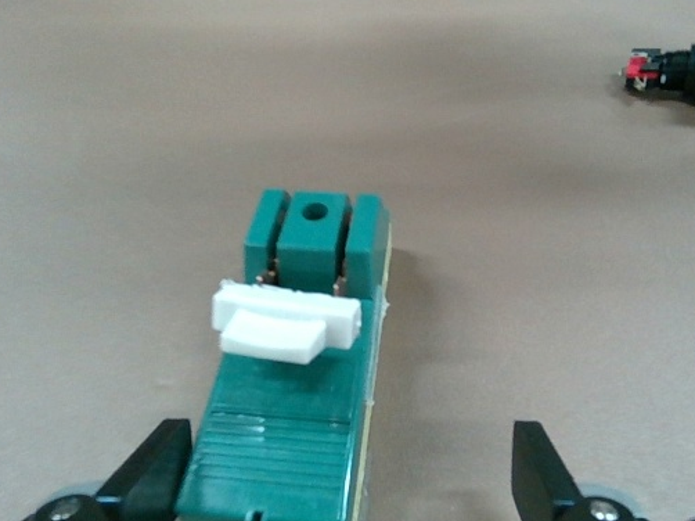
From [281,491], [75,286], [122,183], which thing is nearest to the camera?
[281,491]

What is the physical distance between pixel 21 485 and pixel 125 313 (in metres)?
0.066

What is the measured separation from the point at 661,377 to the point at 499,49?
24.5cm

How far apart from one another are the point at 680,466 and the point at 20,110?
1.213 feet

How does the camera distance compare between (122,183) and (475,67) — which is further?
(475,67)

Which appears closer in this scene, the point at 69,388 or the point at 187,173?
the point at 69,388

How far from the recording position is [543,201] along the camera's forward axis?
242 millimetres

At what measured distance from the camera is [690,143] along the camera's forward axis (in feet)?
0.865

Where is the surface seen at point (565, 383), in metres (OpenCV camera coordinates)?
(0.075, 0.042, 0.180)

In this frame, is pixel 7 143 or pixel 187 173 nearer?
pixel 187 173

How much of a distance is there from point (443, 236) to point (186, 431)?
0.131m

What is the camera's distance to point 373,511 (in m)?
0.158

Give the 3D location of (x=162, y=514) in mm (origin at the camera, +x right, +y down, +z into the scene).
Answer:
(-44, 61, 134)

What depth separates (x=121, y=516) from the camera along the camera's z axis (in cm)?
11.7

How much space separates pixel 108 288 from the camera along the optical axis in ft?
0.739

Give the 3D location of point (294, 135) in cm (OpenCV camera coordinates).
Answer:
(-2.8, -6.8, 29.1)

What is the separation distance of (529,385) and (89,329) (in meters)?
0.164

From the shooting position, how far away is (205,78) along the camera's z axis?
0.339 meters

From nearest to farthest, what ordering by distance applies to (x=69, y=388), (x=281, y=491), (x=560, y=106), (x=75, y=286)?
(x=281, y=491) < (x=69, y=388) < (x=75, y=286) < (x=560, y=106)

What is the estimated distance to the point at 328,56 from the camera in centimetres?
34.9

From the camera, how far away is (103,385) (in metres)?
0.195

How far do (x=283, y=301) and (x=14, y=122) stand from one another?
258 millimetres

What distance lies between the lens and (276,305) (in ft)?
0.470
